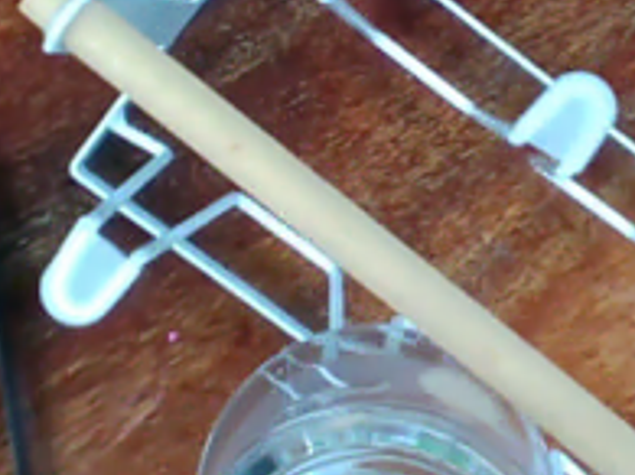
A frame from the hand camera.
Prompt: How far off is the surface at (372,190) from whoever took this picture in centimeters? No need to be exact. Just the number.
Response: 55

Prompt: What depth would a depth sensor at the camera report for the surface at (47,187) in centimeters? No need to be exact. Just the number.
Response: 55

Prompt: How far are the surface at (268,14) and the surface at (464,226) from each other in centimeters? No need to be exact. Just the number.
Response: 11

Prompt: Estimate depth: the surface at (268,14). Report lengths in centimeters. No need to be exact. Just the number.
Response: 54

